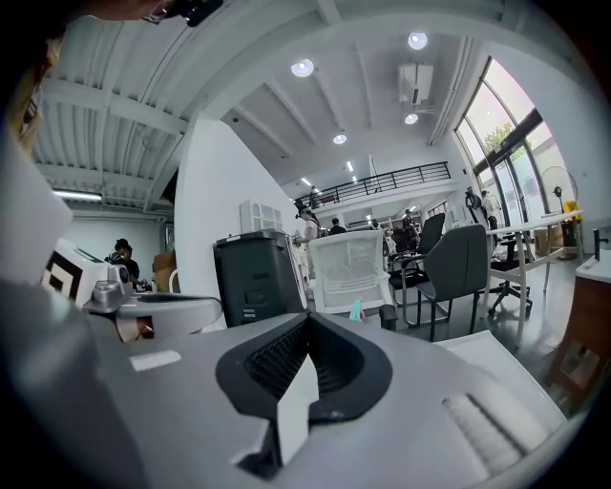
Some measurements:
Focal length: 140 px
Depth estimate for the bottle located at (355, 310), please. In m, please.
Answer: 0.353 m.
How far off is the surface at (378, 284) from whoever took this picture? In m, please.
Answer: 0.836 m.
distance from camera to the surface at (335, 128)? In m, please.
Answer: 4.565 m.
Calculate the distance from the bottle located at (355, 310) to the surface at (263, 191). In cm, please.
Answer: 325.2 cm.
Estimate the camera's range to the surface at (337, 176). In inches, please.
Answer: 227.2 in.
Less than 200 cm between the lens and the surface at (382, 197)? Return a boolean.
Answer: False
